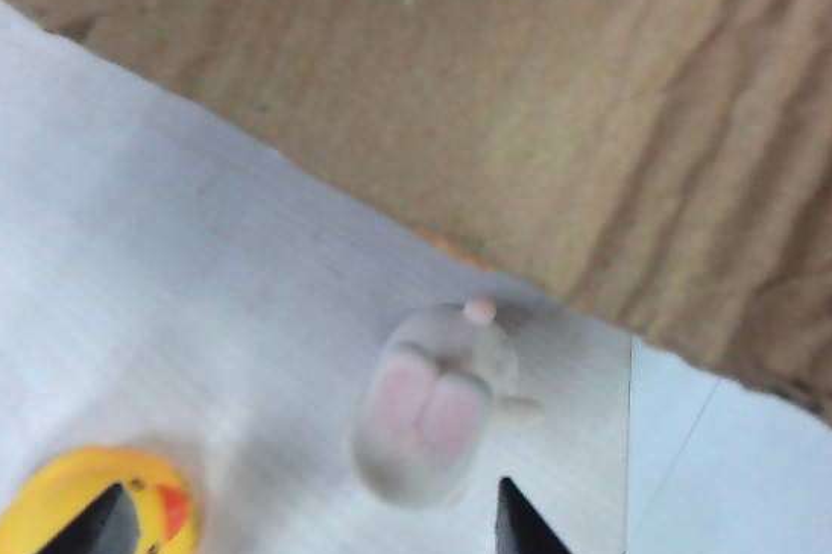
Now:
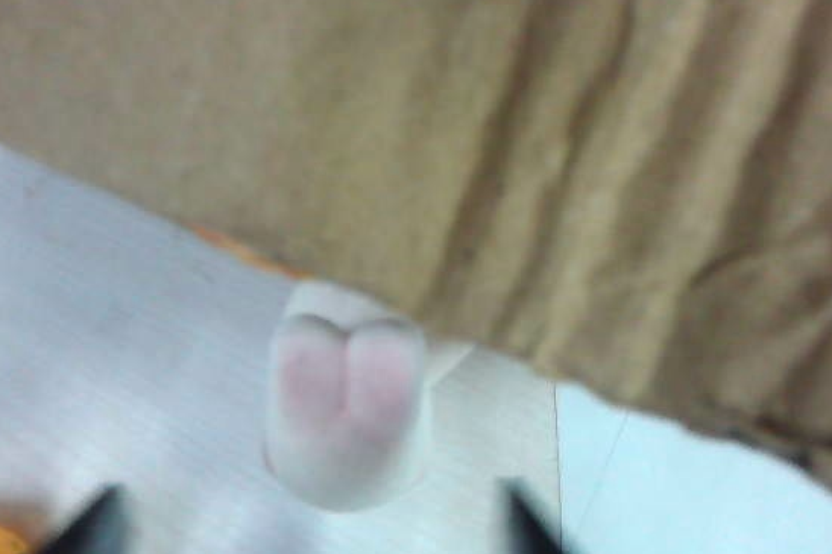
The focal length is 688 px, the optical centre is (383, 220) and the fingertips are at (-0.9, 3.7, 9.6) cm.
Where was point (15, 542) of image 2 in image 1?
[180, 473]
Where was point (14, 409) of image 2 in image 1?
[178, 365]
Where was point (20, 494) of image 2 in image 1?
[179, 435]
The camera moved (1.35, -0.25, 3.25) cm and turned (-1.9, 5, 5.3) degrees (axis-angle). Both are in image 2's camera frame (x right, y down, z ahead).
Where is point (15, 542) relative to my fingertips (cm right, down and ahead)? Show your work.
Same point in image 1: (180, 473)
Lens distortion: small
Corrected for the turn = (180, 473) rotated by (1.9, -5, -5.3) degrees = (140, 475)
Disparity in x = 140 - 15 = 125 px
Pixels from centre = 140 - 383 = -243 px
Depth = (focal length * move right - pixels from centre * move ahead) / disparity = (688 * 1.35 - (-243) * 3.25) / 125 = (928.8 - (-789.75)) / 125 = 1718.55 / 125 = 13.7 cm
Right of the camera = (x - centre x) * depth / focal length = (15 - 383) * 13.7 / 688 = -7.3 cm
Down from the camera = (y - centre y) * depth / focal length = (542 - 220) * 13.7 / 688 = 6.4 cm
From the fingertips = (right, down, depth) - fingertips = (-7.3, 6.4, 13.7) - (-0.9, 3.7, 9.6) = (-6.4, 2.7, 4.1) cm
Is that point where the fingertips would close? no
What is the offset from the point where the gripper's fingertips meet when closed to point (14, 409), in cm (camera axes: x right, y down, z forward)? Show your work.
Same point in image 1: (178, 365)
Lens distortion: small
Corrected for the turn = (178, 365) rotated by (1.9, -5, -5.3) degrees = (126, 367)
Disparity in x = 126 - 14 = 112 px
Pixels from centre = 126 - 383 = -257 px
Depth = (focal length * move right - pixels from centre * move ahead) / disparity = (688 * 1.35 - (-257) * 3.25) / 112 = (928.8 - (-835.25)) / 112 = 1764.05 / 112 = 15.8 cm
Right of the camera = (x - centre x) * depth / focal length = (14 - 383) * 15.8 / 688 = -8.5 cm
Down from the camera = (y - centre y) * depth / focal length = (409 - 220) * 15.8 / 688 = 4.3 cm
From the fingertips = (right, down, depth) - fingertips = (-8.5, 4.3, 15.8) - (-0.9, 3.7, 9.6) = (-7.6, 0.6, 6.2) cm
Is that point where the fingertips would close? no
